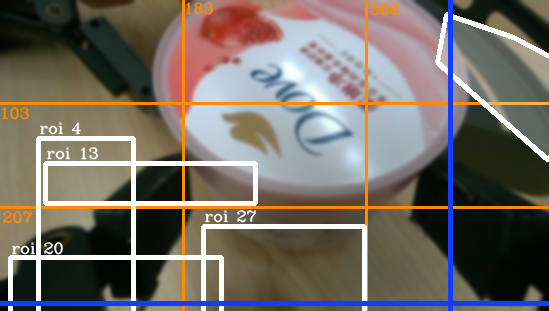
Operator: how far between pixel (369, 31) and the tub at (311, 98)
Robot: 1.2 inches
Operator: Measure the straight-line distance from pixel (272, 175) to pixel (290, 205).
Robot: 0.4 inches
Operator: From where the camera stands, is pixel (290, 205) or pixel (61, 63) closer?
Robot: pixel (290, 205)
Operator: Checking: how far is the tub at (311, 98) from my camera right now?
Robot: 2.8 inches
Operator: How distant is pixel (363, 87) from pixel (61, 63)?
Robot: 9.6 inches
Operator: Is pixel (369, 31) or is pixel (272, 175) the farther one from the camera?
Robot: pixel (369, 31)
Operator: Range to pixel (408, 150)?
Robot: 2.6 inches
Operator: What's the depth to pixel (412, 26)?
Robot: 3.2 inches
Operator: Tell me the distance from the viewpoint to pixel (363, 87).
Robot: 2.9 inches
